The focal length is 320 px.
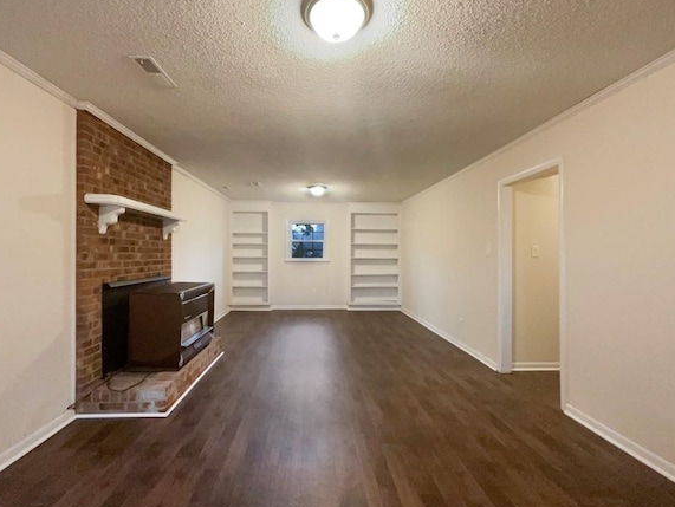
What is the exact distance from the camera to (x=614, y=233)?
225 cm

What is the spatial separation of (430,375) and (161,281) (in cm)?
311

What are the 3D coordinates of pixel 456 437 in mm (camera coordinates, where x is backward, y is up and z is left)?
(-2278, -1281, -822)

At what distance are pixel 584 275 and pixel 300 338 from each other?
11.8 feet

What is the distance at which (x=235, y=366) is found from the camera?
3571 millimetres

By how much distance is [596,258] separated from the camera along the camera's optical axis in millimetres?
2388

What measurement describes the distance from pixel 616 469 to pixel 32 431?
3.65 m

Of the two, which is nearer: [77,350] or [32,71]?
[32,71]

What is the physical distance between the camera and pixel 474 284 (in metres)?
4.10

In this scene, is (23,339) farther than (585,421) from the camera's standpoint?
No

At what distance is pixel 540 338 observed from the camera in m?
3.66

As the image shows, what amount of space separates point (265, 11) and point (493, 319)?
3.56 meters

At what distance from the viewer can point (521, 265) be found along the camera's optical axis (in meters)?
3.59

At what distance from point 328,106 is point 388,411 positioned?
8.08 ft

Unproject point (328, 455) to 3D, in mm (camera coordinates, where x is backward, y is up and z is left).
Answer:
(-2035, -1275, 67)

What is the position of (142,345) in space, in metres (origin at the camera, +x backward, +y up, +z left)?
(-2.81, -0.83, 1.76)

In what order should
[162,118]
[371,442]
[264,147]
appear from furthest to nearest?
1. [264,147]
2. [162,118]
3. [371,442]

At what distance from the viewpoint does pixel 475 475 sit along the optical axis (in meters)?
1.89

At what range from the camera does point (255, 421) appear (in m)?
2.43

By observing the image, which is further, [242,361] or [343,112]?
[242,361]

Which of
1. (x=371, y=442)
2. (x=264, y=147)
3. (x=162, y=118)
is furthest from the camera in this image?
(x=264, y=147)

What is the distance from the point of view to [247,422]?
7.90ft

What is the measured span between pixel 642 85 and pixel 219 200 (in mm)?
6016
